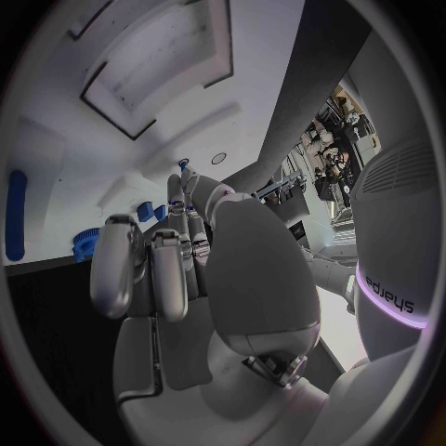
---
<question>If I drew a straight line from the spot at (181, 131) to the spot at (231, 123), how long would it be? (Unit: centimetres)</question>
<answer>5.2</answer>
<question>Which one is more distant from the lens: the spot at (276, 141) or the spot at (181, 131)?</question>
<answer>spot at (276, 141)</answer>
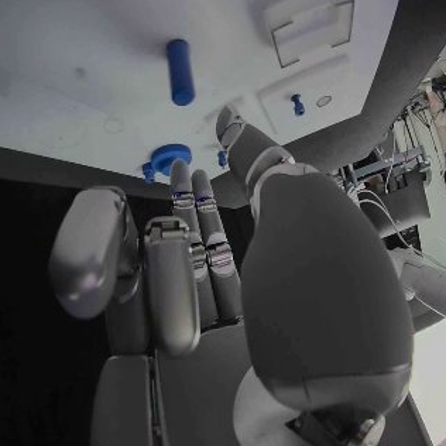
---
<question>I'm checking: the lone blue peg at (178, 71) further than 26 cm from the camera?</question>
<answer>no</answer>
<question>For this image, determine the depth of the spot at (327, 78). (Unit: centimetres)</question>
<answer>17.1</answer>
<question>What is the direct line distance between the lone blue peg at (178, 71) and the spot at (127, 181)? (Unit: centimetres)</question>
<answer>27.0</answer>
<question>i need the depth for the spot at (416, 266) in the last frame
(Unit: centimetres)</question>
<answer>34.4</answer>
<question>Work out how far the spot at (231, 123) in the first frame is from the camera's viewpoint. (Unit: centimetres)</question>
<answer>11.4</answer>
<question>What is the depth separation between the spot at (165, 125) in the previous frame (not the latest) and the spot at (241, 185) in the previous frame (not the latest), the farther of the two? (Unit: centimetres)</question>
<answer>31.9</answer>
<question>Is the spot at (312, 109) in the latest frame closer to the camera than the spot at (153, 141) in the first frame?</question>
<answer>no</answer>
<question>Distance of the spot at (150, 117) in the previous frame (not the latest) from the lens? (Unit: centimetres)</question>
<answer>5.5</answer>
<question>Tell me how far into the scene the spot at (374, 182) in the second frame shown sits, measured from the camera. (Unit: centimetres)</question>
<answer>119.7</answer>
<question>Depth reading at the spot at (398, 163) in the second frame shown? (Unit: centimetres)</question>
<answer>98.9</answer>
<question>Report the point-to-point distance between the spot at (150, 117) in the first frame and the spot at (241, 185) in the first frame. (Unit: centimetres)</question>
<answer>36.8</answer>
